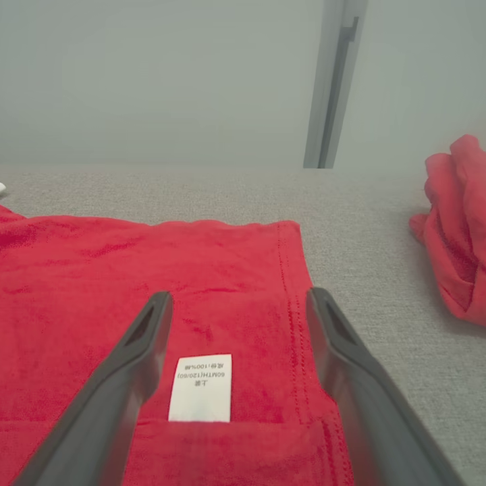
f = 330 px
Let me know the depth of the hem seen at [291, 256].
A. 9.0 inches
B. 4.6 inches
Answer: A
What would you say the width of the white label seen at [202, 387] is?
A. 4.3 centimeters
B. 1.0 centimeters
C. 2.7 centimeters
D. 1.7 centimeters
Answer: C
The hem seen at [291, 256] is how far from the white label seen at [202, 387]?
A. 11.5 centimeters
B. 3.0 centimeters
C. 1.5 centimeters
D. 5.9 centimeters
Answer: A
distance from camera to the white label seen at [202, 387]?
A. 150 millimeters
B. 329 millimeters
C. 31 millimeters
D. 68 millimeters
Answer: A
